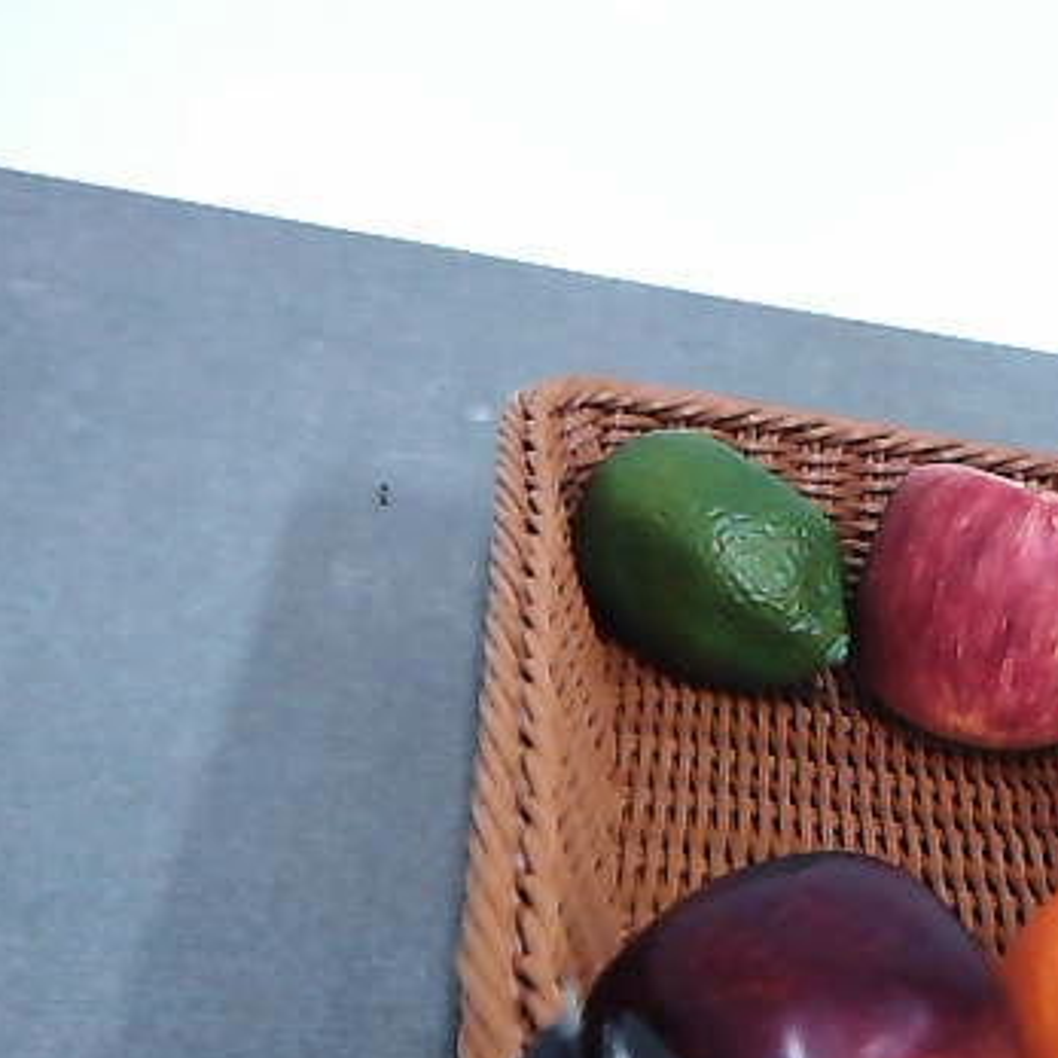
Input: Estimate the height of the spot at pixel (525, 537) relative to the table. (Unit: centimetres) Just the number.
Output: 6.4
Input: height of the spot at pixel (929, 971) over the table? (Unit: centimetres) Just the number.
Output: 6.9
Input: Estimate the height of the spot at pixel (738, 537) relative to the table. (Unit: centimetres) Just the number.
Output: 5.8
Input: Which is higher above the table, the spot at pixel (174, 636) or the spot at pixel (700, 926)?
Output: spot at pixel (700, 926)
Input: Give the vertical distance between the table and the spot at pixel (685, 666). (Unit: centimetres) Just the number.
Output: 2.0
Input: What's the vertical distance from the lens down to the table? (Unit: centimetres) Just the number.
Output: 20.9
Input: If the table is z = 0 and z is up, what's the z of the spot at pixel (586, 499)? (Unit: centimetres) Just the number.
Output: 5.0
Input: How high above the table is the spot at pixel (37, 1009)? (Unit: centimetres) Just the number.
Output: 0.0
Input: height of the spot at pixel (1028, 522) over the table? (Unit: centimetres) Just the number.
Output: 8.0
